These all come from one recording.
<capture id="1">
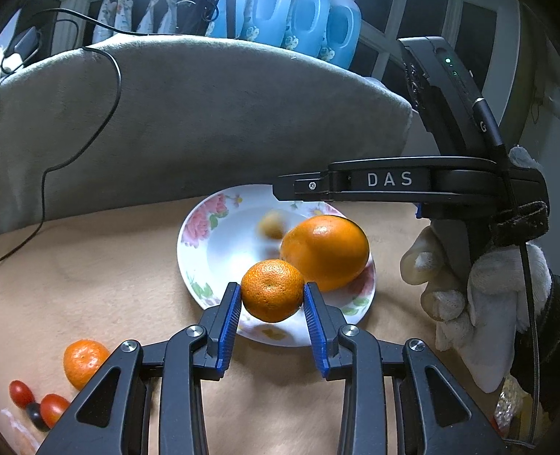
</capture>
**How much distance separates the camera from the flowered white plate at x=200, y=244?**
0.185 m

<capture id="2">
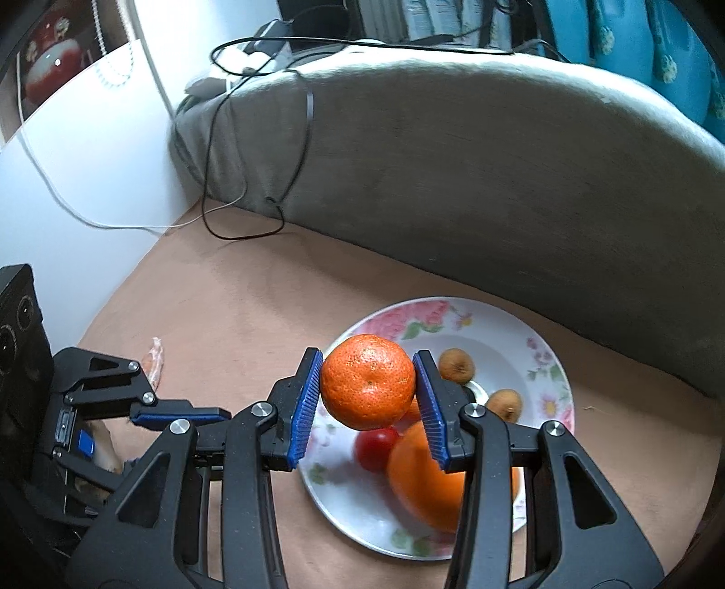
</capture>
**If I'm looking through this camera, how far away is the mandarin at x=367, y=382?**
0.099 m

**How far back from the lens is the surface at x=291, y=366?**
0.225 m

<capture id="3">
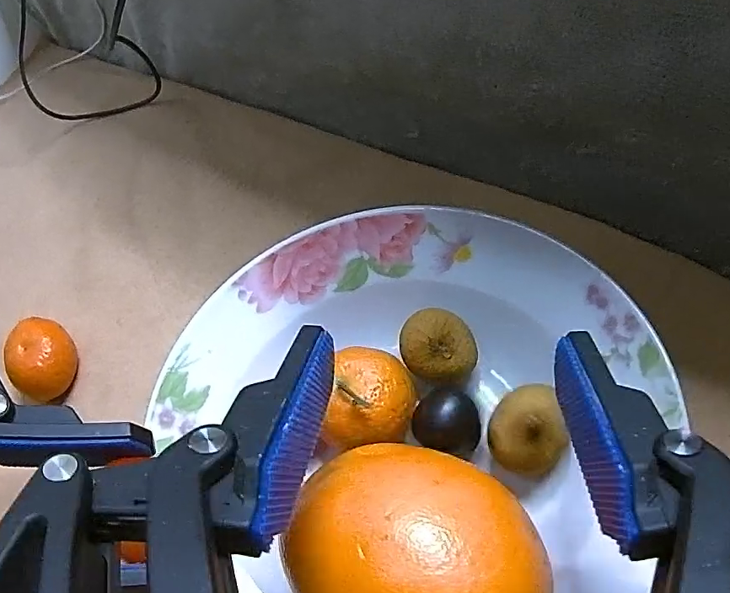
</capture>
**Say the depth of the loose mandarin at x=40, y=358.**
0.211 m

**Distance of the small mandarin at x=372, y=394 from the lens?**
0.158 m

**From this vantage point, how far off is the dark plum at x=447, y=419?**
0.158 m

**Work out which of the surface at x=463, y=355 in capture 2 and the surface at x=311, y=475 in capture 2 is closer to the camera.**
the surface at x=311, y=475 in capture 2

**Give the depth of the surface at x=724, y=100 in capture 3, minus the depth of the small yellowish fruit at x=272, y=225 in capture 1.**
-0.122 m

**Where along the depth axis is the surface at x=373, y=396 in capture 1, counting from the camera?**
0.045 m

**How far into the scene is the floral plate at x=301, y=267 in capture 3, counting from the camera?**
0.198 m

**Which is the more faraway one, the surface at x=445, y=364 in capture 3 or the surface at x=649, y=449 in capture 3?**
the surface at x=445, y=364 in capture 3

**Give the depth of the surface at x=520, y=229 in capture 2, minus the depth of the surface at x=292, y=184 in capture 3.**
-0.091 m

